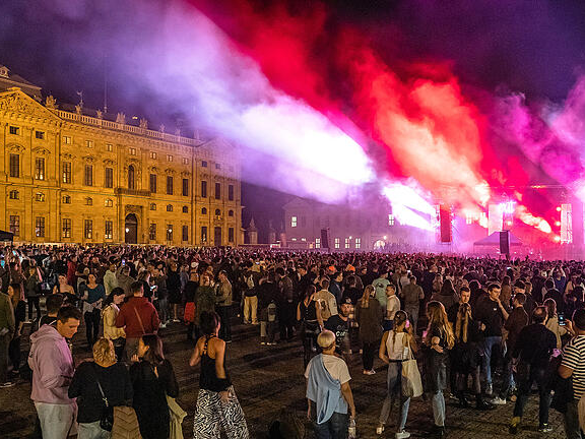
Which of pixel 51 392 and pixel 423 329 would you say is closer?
pixel 51 392

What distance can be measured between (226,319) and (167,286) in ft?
11.0

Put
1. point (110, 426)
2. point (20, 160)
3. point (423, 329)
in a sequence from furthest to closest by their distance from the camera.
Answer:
point (20, 160), point (423, 329), point (110, 426)

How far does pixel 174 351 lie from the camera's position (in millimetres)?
12228

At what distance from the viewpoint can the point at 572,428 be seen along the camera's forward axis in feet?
18.4

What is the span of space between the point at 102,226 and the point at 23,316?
53243mm

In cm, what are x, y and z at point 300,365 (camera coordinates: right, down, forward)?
(16, 289, 1080)

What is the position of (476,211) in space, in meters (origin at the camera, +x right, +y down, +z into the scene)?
(19.53, -0.80, 56.37)

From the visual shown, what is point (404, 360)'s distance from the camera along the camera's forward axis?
659cm

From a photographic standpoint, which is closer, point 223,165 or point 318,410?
point 318,410

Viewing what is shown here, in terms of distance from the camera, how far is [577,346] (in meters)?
5.49

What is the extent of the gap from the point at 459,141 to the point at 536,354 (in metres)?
51.9

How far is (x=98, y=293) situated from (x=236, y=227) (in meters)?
65.3

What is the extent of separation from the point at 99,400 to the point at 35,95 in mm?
59548

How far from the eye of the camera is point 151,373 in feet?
16.6

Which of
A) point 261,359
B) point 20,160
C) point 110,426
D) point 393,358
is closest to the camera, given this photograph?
point 110,426

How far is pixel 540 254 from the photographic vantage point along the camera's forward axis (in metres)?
41.2

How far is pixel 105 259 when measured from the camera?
2067 cm

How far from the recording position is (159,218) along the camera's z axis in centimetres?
6737

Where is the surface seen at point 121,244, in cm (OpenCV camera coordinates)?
(-1783, 261, 5812)

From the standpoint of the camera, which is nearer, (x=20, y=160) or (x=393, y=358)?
(x=393, y=358)

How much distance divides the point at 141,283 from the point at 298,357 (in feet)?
14.4

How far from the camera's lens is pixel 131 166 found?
64.8 meters
